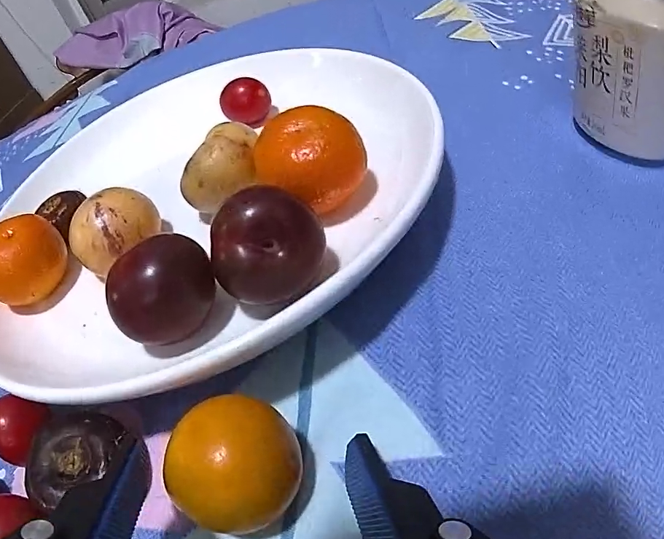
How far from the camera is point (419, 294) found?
16.1cm

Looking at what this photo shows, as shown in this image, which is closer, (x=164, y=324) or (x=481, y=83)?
(x=164, y=324)

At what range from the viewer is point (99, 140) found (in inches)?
10.91

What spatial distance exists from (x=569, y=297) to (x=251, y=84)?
0.205m

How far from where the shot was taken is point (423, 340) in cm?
14.7

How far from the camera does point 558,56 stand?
0.272 metres

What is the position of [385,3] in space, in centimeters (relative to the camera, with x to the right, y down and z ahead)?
(6.7, -27.9, 41.0)

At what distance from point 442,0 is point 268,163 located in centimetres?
34.2

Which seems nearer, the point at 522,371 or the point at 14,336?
the point at 522,371

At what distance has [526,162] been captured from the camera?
7.93 inches

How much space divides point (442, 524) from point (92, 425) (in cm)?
11.3

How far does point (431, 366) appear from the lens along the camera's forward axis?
140 millimetres

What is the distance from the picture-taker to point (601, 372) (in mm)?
125

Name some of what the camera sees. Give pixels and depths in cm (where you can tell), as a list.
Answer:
- loose orange fruit (233, 463): 9.7 cm
- white oval dish (407, 170)

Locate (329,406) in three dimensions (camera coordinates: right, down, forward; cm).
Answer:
(0.0, 4.3, 13.8)

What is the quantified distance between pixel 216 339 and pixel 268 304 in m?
0.025

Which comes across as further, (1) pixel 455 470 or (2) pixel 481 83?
(2) pixel 481 83

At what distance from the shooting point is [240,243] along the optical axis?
13.7 cm
